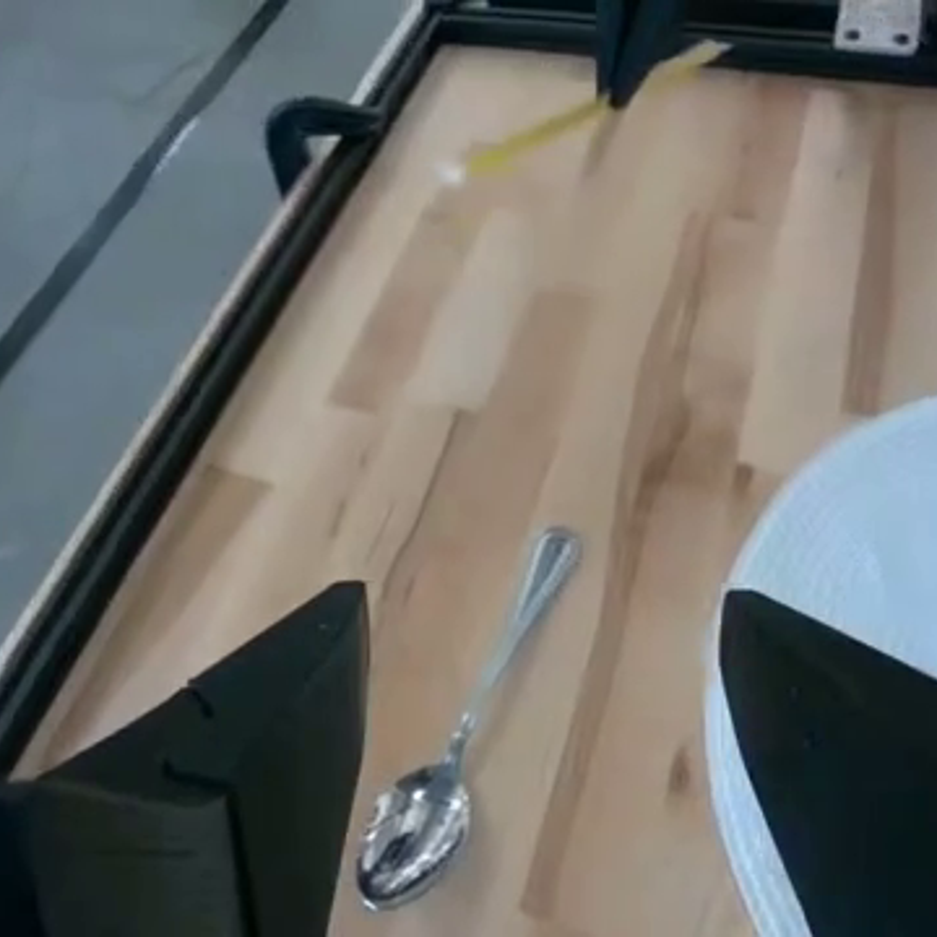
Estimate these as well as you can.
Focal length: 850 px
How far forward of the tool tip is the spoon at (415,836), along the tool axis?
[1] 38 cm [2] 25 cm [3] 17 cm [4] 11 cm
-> [3]
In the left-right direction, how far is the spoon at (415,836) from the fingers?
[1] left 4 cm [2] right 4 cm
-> [1]
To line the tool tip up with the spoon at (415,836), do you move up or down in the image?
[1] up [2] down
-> [2]
